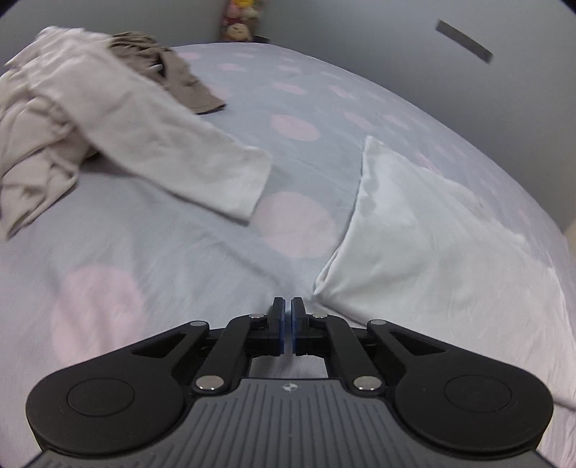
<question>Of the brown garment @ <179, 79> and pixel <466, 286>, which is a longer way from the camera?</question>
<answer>brown garment @ <179, 79></answer>
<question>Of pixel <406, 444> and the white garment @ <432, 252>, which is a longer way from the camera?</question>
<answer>white garment @ <432, 252></answer>
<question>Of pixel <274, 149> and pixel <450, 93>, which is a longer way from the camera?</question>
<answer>pixel <450, 93></answer>
